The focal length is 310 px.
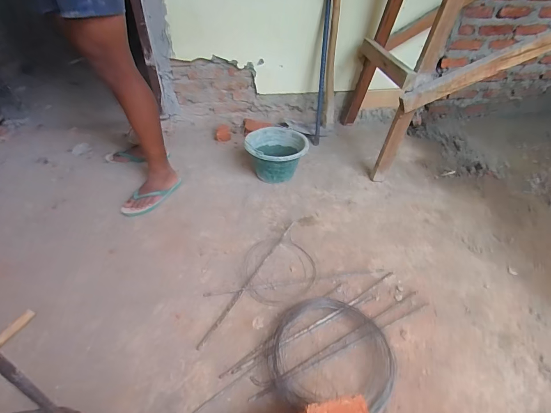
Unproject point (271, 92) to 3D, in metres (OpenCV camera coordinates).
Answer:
(-0.022, -0.584, 1.598)

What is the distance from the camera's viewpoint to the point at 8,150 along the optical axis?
1.448 m

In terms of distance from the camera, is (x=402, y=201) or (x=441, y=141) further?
(x=441, y=141)

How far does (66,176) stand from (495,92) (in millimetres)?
2226

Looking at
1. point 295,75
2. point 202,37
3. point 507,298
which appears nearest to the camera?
point 507,298

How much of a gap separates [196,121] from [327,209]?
2.870ft

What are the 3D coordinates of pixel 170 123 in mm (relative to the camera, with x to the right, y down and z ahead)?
(-540, -425, 1599)

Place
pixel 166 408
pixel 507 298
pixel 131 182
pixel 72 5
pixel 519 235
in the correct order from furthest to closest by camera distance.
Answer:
pixel 131 182 → pixel 519 235 → pixel 507 298 → pixel 72 5 → pixel 166 408

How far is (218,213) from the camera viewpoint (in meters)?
1.165

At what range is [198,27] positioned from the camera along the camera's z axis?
4.529 feet

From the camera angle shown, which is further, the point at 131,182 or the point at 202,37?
the point at 202,37

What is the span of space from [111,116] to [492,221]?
187.7 centimetres

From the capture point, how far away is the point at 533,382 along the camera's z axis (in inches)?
29.11

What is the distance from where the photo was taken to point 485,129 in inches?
67.55

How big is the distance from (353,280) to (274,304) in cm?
25.3

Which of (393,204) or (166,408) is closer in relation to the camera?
(166,408)

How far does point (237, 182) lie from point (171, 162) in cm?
33.4

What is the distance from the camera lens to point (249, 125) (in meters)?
1.640

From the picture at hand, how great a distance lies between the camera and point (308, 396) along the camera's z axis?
2.296ft

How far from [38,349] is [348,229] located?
3.118 ft

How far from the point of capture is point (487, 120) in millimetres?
1769

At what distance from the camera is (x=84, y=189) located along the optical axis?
51.09 inches

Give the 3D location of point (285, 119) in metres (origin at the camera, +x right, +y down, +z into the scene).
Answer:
(0.057, -0.476, 1.701)
